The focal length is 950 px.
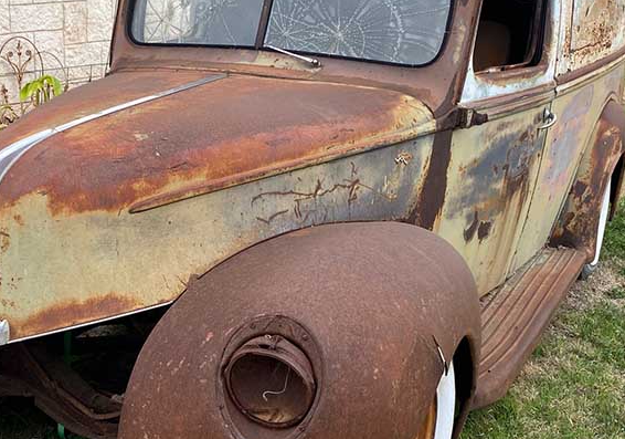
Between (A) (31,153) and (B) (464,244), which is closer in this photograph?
(A) (31,153)

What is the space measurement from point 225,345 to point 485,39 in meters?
2.94

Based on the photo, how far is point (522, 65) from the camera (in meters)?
3.80

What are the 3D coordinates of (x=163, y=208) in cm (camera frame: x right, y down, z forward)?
(-40, -3, 252)

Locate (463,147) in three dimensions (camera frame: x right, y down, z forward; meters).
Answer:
(0.52, -0.25, 3.34)

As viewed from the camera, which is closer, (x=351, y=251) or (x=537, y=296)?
(x=351, y=251)

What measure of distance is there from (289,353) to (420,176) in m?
1.17

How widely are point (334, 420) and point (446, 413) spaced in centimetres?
86

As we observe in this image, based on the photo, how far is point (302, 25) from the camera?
340 cm

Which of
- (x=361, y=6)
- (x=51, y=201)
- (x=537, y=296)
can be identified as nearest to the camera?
(x=51, y=201)

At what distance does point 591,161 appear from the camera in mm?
4815

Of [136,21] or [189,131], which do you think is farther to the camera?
[136,21]

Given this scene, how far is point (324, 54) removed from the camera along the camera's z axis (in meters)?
3.36

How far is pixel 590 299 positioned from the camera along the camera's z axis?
507 centimetres

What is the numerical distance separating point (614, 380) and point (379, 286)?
213 cm

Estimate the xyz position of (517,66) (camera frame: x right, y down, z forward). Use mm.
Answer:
(789, -590, 3782)

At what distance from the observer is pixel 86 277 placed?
244 cm

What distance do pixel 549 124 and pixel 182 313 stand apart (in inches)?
81.7

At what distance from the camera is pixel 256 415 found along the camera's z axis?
87.0 inches

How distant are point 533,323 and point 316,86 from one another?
1.38 meters

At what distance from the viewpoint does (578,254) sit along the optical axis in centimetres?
472

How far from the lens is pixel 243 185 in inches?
105

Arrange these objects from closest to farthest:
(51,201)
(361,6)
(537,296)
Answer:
1. (51,201)
2. (361,6)
3. (537,296)
